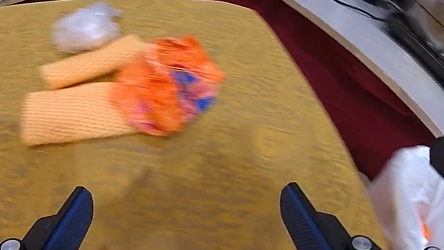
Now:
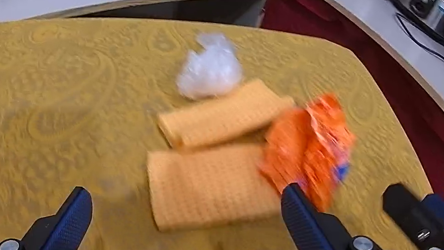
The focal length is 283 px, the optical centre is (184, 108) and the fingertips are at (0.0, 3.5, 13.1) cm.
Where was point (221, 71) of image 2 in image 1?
[88, 27]
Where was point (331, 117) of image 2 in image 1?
[193, 57]
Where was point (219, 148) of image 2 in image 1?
[81, 85]
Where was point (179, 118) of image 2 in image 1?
[53, 66]
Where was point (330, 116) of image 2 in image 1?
[192, 55]
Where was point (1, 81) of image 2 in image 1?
out of view
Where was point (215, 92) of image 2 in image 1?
[89, 45]
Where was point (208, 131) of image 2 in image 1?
[73, 73]
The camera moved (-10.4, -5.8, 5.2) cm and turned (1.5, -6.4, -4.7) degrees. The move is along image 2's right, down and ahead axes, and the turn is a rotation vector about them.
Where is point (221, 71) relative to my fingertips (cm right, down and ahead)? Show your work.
Match in image 1: (88, 27)
Lens distortion: too large to triangulate
Depth by eye ≈ 25.7 cm
Right of the camera = (x − centre x) × depth / focal length = (221 − 184) × 25.7 / 283 = 3.4 cm
Down from the camera = (y − centre y) × depth / focal length = (71 − 108) × 25.7 / 283 = -3.4 cm
Offset = (right, down, depth) − fingertips = (3.4, -3.4, 25.7) − (0.0, 3.5, 13.1) = (3.4, -6.9, 12.6) cm
Between the fingers? no
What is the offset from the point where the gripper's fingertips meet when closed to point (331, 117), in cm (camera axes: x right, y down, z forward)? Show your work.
Match in image 1: (193, 57)
Lens distortion: too large to triangulate
Depth by eye ≈ 25.6 cm
Right of the camera ≈ 14.6 cm
Down from the camera ≈ 0.9 cm
Offset = (right, down, depth) − fingertips = (14.6, 0.9, 25.6) − (0.0, 3.5, 13.1) = (14.6, -2.6, 12.5) cm
Between the fingers? no
